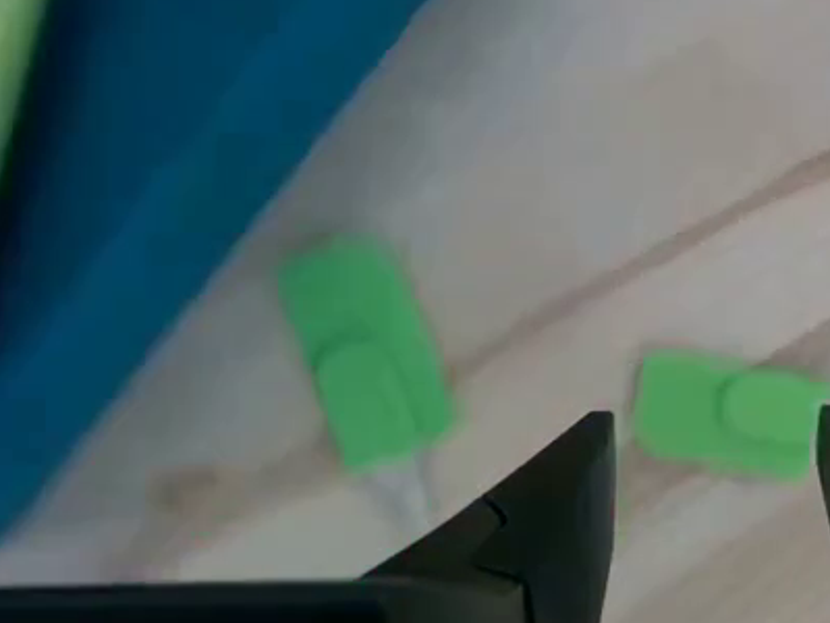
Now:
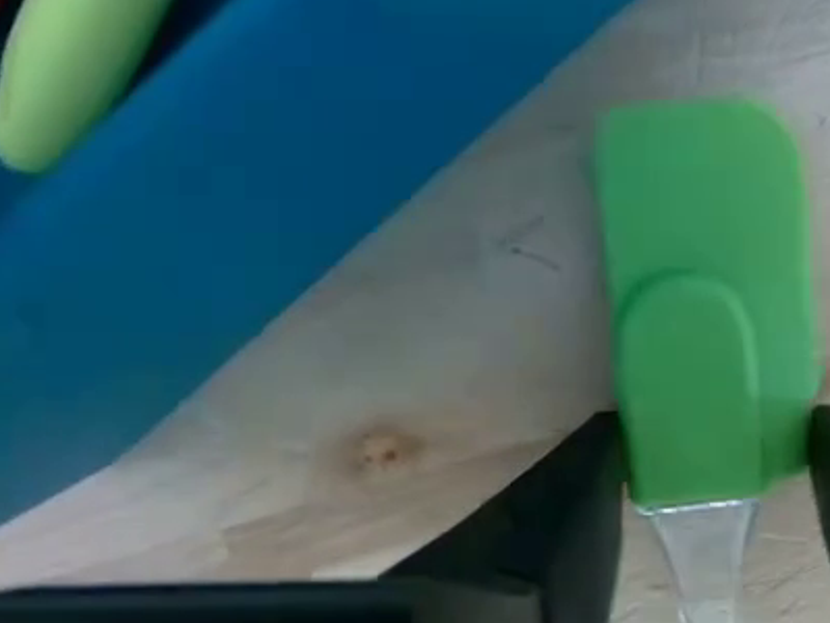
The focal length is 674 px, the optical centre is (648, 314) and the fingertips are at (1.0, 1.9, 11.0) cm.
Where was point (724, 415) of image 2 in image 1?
[385, 415]
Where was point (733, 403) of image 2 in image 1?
[389, 409]
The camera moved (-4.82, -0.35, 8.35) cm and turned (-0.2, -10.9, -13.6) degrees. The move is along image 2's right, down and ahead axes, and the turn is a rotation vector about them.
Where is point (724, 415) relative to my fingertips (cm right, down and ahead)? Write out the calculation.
In image 1: (385, 415)
Lens distortion: small
Without the rotation = (385, 415) rotated by (0.2, 10.9, 13.6) degrees = (508, 361)
Disparity in x = 508 - 724 = -216 px
Pixels from centre = 508 - 648 = -140 px
Depth = (focal length * move right - pixels from centre * move ahead) / disparity = (674 * (-4.82) - (-140) * 8.35) / (-216) = (-3248.68 - (-1169)) / (-216) = -2079.68 / (-216) = 9.6 cm
Right of the camera = (x - centre x) * depth / focal length = (724 - 648) * 9.6 / 674 = 1.1 cm
Down from the camera = (y - centre y) * depth / focal length = (415 - 314) * 9.6 / 674 = 1.4 cm
Offset = (right, down, depth) - fingertips = (1.1, 1.4, 9.6) - (1.0, 1.9, 11.0) = (0.1, -0.5, -1.4) cm
Between the fingers? yes
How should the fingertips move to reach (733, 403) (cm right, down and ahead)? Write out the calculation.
In image 1: (389, 409)
Lens distortion: small
Without the rotation = (389, 409) rotated by (0.2, 10.9, 13.6) degrees = (513, 356)
Disparity in x = 513 - 733 = -220 px
Pixels from centre = 513 - 648 = -135 px
Depth = (focal length * move right - pixels from centre * move ahead) / disparity = (674 * (-4.82) - (-135) * 8.35) / (-220) = (-3248.68 - (-1127.25)) / (-220) = -2121.43 / (-220) = 9.6 cm
Right of the camera = (x - centre x) * depth / focal length = (733 - 648) * 9.6 / 674 = 1.2 cm
Down from the camera = (y - centre y) * depth / focal length = (403 - 314) * 9.6 / 674 = 1.3 cm
Offset = (right, down, depth) - fingertips = (1.2, 1.3, 9.6) - (1.0, 1.9, 11.0) = (0.2, -0.6, -1.4) cm
Between the fingers? maybe
